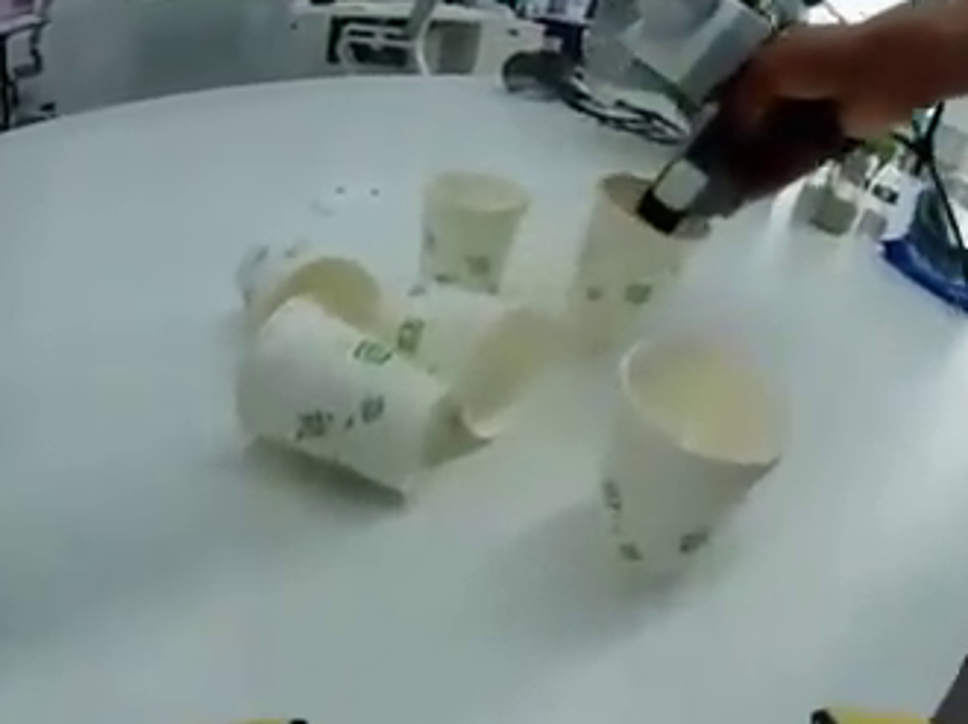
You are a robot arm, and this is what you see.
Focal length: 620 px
(1) Grasp planning: width of the paper cup at (717, 394), in inches? No need to be exact. Digits only.
Solution: 2
(2) What is the longest measurement of the paper cup at (717, 394), in inches? No need to be exact. Digits only.
Solution: 4
